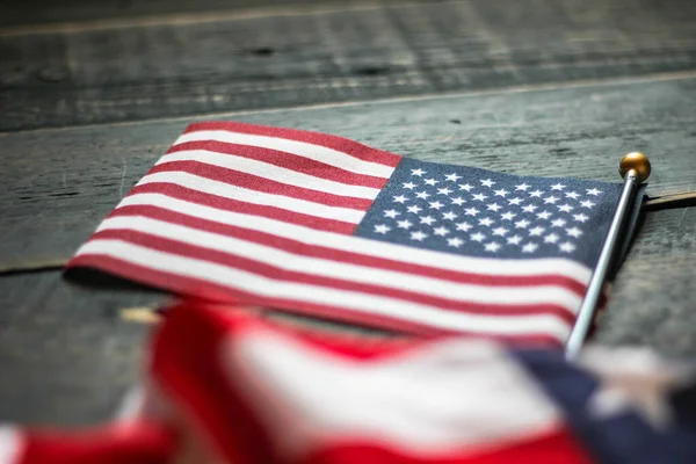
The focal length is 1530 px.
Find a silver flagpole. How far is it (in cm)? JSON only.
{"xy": [608, 254], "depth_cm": 41.9}
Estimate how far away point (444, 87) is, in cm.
55.5
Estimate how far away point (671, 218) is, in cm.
44.8
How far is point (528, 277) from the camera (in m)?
0.408
